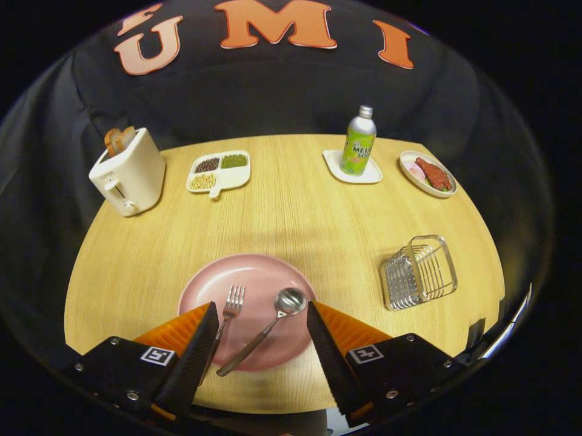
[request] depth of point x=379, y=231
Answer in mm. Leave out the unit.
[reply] 371
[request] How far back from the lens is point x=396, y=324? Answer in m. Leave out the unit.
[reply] 0.250
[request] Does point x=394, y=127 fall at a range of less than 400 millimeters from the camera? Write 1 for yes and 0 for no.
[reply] 0
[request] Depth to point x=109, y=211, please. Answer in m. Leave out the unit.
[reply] 0.404
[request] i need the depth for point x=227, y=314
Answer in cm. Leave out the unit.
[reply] 25.4
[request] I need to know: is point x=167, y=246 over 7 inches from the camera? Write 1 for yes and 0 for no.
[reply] 1
